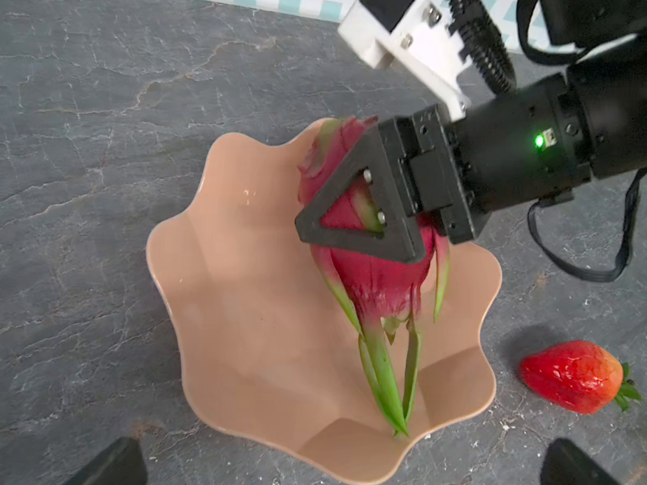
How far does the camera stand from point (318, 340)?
30.9cm

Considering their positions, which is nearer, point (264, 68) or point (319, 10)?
point (264, 68)

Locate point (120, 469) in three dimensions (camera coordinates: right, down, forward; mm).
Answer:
(-41, 43, 84)

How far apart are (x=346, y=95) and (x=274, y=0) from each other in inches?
7.49

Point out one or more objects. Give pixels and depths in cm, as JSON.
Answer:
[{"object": "peach-pink fruit bowl", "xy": [256, 294], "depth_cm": 31.2}, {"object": "strawberry", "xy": [572, 377], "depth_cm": 30.8}, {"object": "magenta dragon fruit", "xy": [378, 273], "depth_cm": 25.0}]

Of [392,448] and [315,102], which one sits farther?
[315,102]

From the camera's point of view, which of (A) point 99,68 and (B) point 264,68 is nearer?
(A) point 99,68

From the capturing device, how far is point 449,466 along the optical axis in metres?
0.30

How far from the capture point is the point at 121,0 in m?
0.45

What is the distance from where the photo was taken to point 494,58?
0.664 ft

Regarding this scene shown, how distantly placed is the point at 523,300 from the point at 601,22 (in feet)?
0.93

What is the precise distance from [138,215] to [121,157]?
0.06 metres

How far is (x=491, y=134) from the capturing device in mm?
193

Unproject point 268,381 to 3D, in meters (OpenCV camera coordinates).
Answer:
(-0.036, 0.087, 0.271)

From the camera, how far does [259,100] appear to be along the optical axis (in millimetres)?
431

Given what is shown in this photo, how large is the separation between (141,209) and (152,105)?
11.3cm

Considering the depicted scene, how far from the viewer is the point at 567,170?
0.609 ft

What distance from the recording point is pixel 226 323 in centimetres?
28.0
